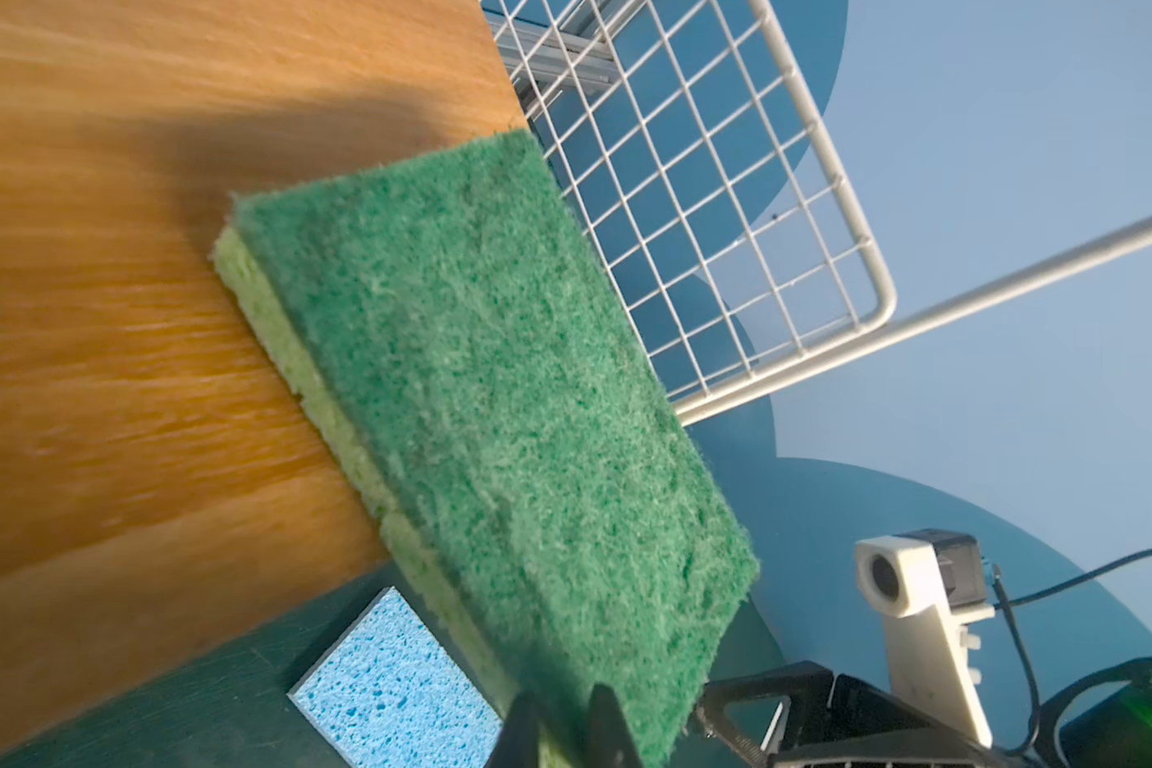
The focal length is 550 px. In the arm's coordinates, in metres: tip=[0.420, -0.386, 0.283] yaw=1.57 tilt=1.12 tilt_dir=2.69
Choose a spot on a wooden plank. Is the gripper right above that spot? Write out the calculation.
Wooden plank: at (43, 276)
Going straight down, the gripper lands at: (567, 689)
Error right in the picture ≈ -0.085 m
Error up in the picture ≈ 0.051 m
Picture right, in the arm's axes = (cos(yaw), sin(yaw)) = (cos(1.57), sin(1.57)) = (0.001, 1.000)
Picture up, in the arm's axes = (-sin(yaw), cos(yaw)) = (-1.000, 0.001)
Move = error right * picture right + error up * picture up = -0.085 * (0.001, 1.000) + 0.051 * (-1.000, 0.001) = (-0.051, -0.085) m
New position = tip + move = (0.420, -0.386) + (-0.051, -0.085) = (0.369, -0.471) m
Length of the move = sqrt((-0.051)^2 + (-0.085)^2) = 0.099 m
Lined up (within 0.02 m)? 0.099 >= 0.02, so no
